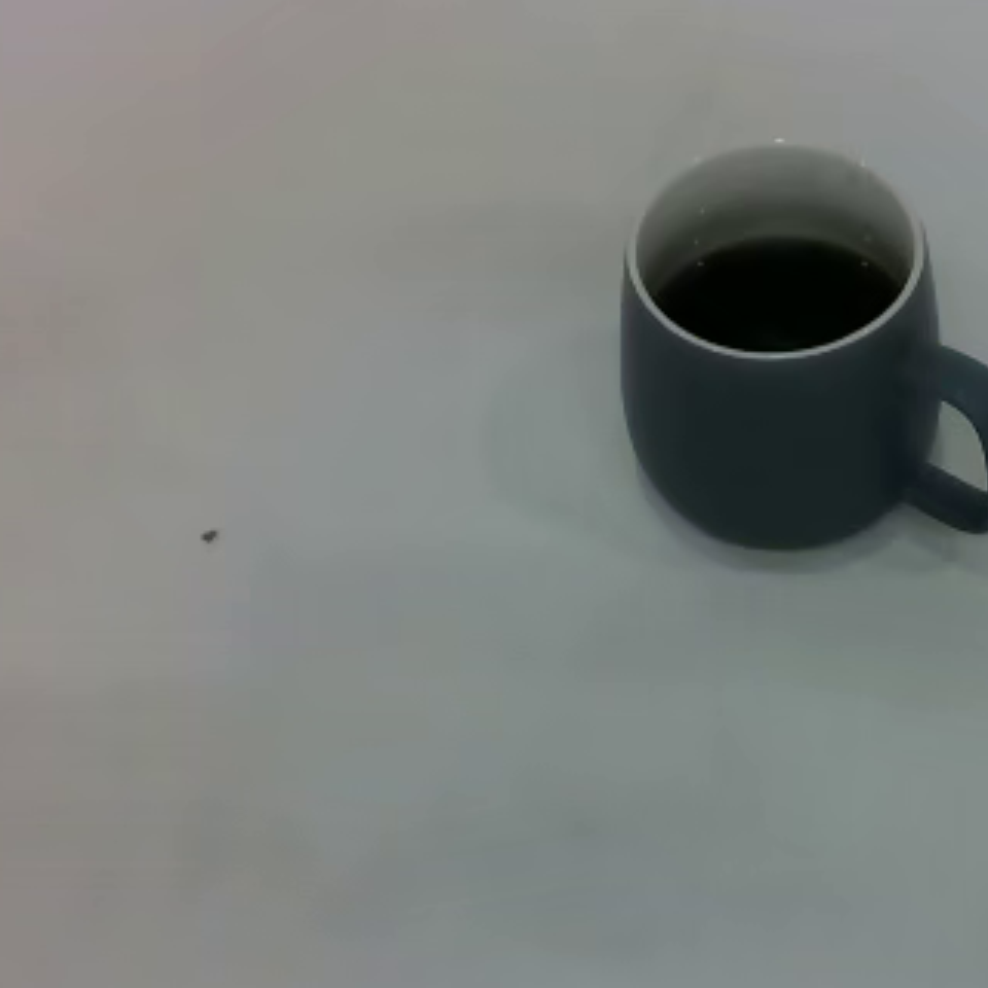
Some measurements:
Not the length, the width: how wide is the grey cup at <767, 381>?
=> 9.0 centimetres.
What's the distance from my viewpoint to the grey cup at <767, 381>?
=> 50.2 centimetres.
